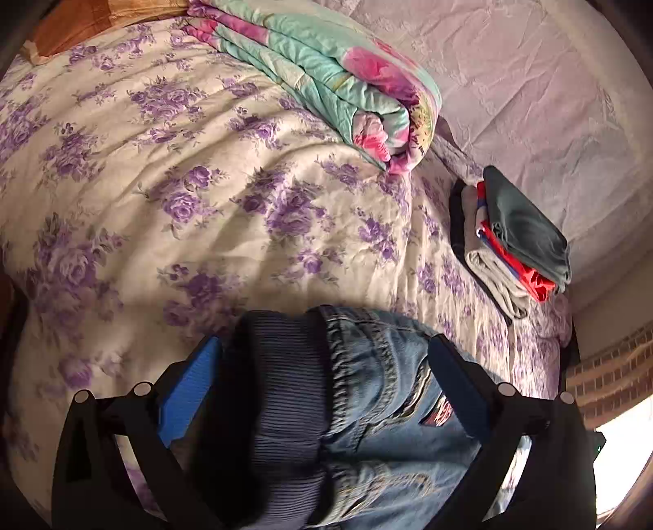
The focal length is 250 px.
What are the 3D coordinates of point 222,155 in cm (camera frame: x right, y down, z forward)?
(-7.3, -8.1, 15.8)

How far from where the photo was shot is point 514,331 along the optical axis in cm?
44.0

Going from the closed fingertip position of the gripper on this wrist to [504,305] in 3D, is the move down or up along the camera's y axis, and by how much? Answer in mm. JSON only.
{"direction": "down", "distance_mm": 37}

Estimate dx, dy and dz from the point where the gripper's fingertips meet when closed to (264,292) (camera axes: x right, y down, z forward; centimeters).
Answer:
(-3.4, -2.1, 1.1)

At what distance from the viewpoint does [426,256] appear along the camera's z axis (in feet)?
0.94

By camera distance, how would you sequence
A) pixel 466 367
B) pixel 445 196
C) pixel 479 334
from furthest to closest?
pixel 445 196
pixel 479 334
pixel 466 367

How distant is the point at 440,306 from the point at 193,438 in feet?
0.89

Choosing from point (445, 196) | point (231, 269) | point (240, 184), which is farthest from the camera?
point (445, 196)

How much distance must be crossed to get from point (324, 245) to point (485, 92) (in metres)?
0.64

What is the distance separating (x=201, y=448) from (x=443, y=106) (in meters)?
0.76

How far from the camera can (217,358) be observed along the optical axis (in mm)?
97

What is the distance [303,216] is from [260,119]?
0.11 m

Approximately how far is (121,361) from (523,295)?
21.49 inches

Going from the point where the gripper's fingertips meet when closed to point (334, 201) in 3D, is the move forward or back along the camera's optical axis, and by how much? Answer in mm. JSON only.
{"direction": "forward", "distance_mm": 77}

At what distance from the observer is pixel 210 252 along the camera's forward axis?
132 mm

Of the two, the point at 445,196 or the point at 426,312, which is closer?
the point at 426,312

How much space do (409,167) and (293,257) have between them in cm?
21.4

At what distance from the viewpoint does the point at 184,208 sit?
13.1cm

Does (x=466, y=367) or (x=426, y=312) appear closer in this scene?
(x=466, y=367)

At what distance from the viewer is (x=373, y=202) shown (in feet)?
0.79

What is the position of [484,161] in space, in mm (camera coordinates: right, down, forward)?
(444, -295, 545)

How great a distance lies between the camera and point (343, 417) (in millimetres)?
102

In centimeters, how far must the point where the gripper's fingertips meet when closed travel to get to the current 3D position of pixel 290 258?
5.4

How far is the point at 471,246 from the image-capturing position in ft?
1.10

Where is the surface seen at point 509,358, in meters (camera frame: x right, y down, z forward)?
(0.363, 0.177, 0.370)

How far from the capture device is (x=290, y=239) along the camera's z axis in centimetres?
16.6

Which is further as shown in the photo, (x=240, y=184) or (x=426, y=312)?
(x=426, y=312)
